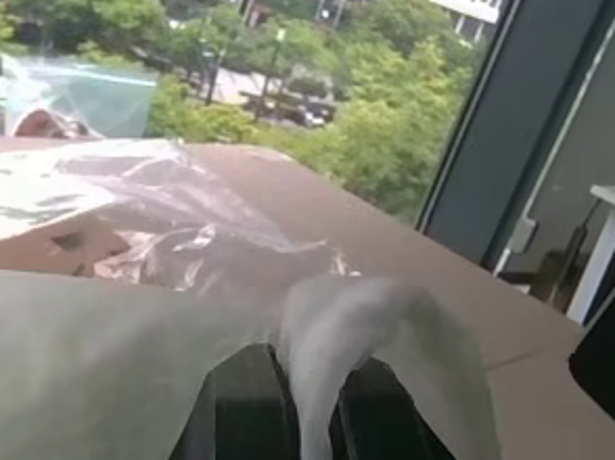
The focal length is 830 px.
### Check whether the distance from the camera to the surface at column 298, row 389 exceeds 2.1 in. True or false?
True

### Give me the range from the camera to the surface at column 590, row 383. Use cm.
The depth is 15.6 cm.

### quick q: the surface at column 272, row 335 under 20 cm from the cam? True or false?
True

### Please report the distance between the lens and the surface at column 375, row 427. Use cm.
Roughly 7.2 cm from the viewpoint.

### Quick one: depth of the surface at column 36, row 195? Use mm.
Roughly 480 mm from the viewpoint.

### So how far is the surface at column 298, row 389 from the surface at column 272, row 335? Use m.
I'd say 0.013 m.

